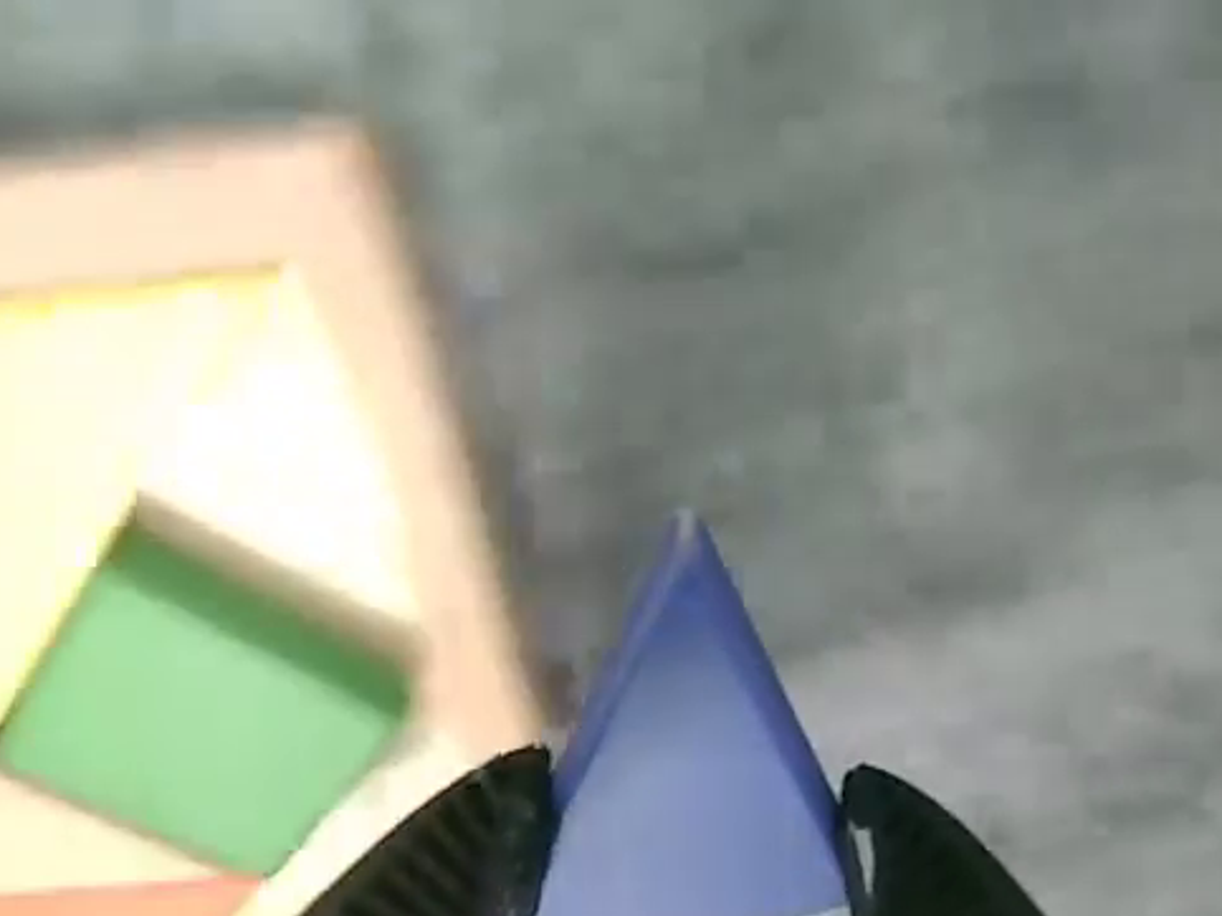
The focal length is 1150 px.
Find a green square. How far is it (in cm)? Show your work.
Position in the image: (188, 709)
Endpoints: (55, 640), (344, 792)
Apparent span = sqrt((344 - 55)**2 + (792 - 640)**2) = 327 px
Physical span ~ 3.5 cm
Depth = focal length * physical span / apparent span = 1150 * 3.5 / 327 = 12.3 cm
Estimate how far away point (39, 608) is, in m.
0.122
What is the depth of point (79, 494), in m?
0.116
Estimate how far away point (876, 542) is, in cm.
13.1
